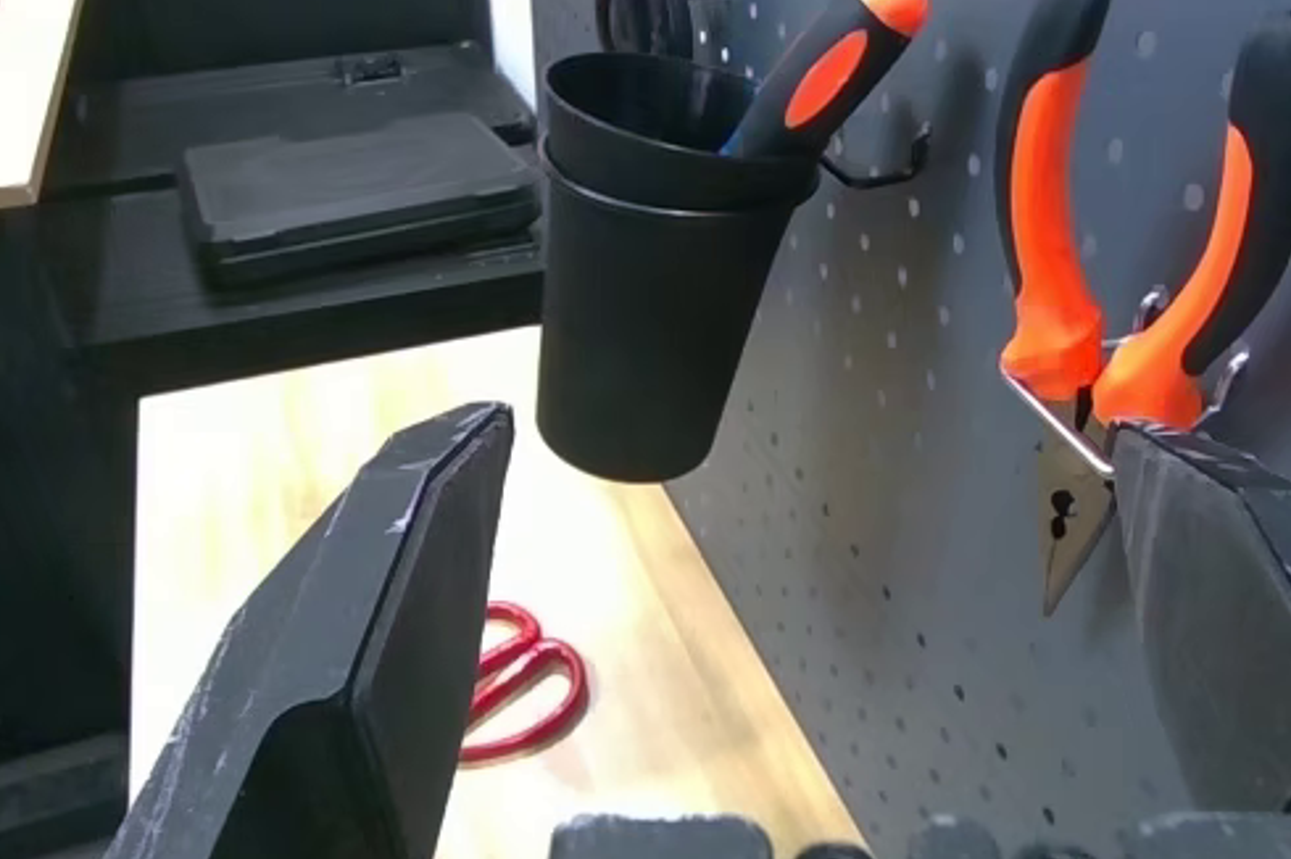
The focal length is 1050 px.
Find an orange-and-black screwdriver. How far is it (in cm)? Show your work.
Pixel: (839, 59)
Endpoints: (794, 44), (862, 98)
Size in pixels = √((862 - 794)² + (98 - 44)²) = 87 px
True size ≈ 2.3 cm
Distance = focal length · true size / size in pixels = 1050 · 2.3 / 87 = 27.8 cm
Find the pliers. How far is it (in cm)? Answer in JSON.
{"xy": [1086, 391], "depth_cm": 22.7}
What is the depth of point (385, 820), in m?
0.09
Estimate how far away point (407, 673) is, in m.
0.09
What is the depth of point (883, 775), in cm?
42.6
